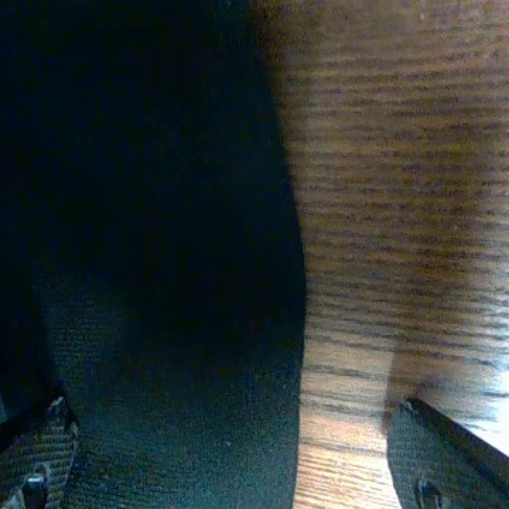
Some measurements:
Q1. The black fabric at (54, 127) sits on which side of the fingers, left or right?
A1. Left!

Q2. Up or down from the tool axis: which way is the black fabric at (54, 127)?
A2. The gripper should go up.

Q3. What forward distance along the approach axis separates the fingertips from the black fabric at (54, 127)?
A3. Estimated 0.022 m.

